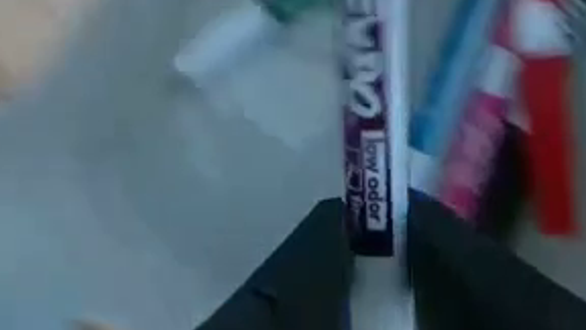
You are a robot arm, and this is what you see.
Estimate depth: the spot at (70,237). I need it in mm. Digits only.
212
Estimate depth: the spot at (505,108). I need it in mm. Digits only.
172
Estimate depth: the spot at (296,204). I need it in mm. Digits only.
195
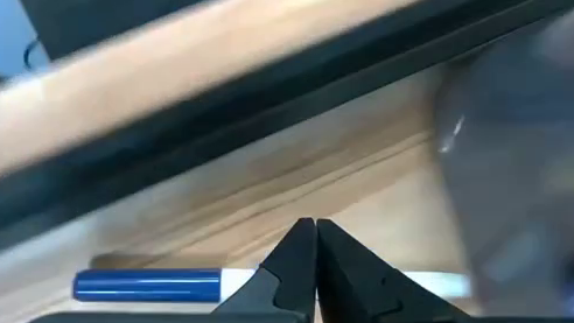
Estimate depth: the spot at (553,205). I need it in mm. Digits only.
145
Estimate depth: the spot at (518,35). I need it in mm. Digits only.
137
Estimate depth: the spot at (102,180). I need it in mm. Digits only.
120
